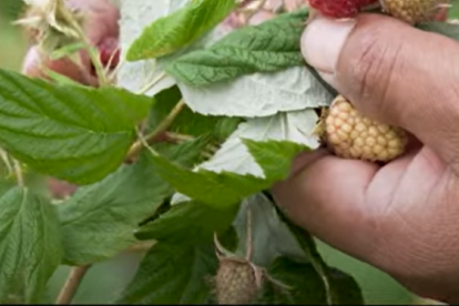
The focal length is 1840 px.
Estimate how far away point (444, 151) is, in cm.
46.3
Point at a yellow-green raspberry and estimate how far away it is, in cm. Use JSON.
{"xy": [360, 134], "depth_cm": 46.8}
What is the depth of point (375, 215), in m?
0.476
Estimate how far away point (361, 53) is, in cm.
45.6
